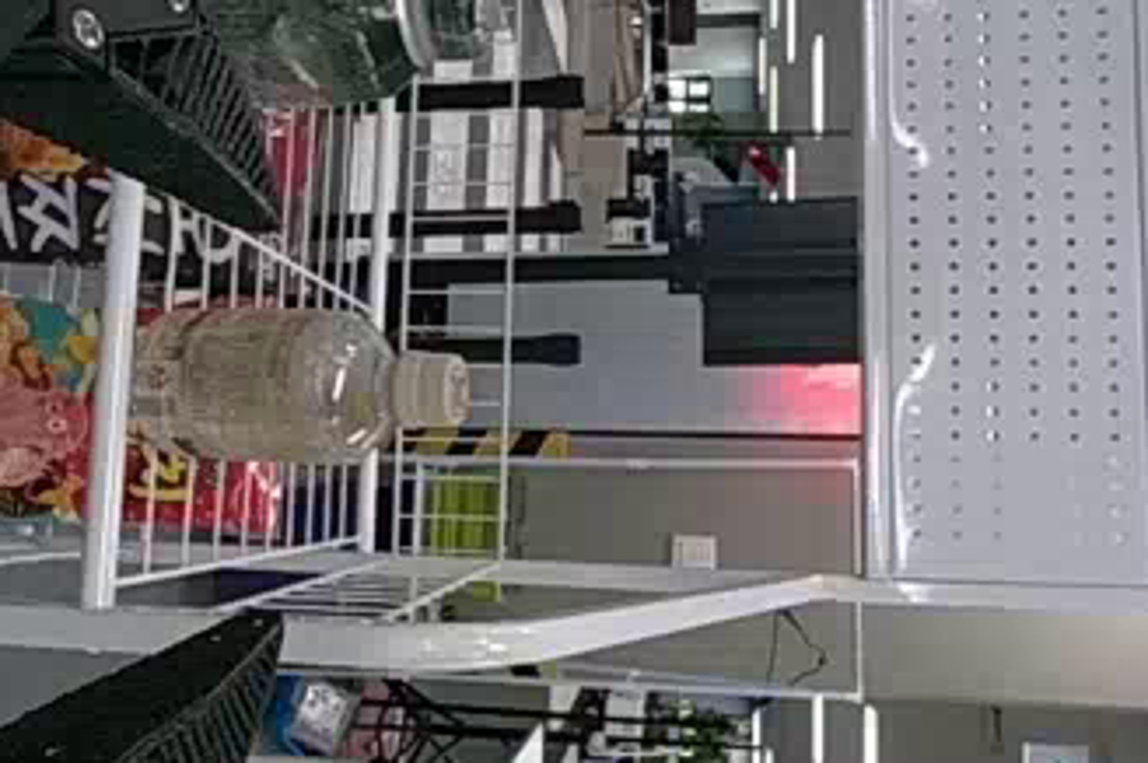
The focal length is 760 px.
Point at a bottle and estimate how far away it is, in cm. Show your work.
Location: (264, 383)
Endpoints: (301, 313), (301, 460)
Size in pixels = 460 − 313 = 147 px
Physical size ≈ 5.8 cm
Depth = focal length × physical size / size in pixels = 760 × 5.8 / 147 = 30.0 cm
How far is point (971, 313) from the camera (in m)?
0.50
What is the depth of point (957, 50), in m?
0.51
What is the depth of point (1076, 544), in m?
0.48
